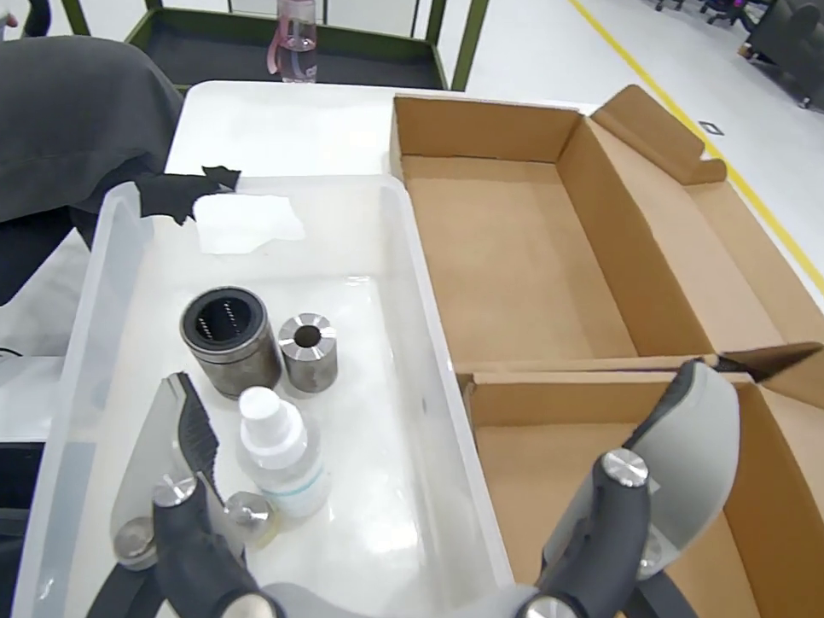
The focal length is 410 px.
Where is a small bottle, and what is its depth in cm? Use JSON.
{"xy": [282, 456], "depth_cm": 20.5}
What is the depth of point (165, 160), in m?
0.514
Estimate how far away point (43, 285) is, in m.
0.923
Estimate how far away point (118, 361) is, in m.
0.304
